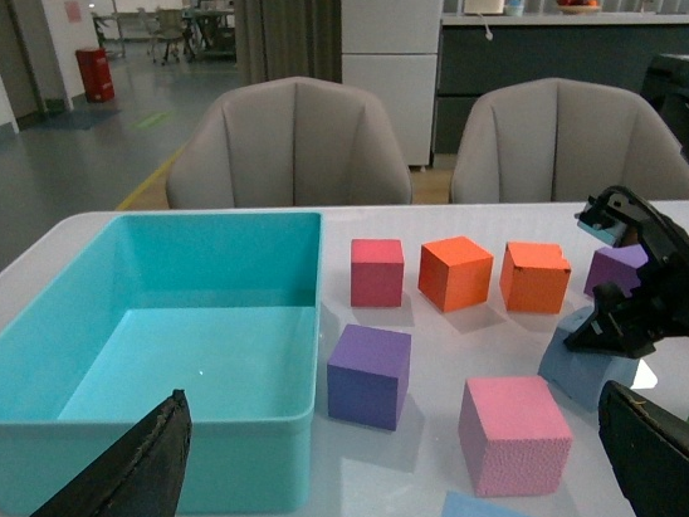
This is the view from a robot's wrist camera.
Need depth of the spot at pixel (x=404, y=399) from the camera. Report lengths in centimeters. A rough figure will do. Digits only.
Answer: 44
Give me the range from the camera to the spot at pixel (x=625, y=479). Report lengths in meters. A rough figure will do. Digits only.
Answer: 0.09
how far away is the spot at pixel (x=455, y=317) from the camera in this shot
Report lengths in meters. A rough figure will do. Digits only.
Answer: 0.57
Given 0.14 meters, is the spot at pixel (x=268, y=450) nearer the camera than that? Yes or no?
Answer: No
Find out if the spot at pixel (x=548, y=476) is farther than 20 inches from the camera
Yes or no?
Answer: No
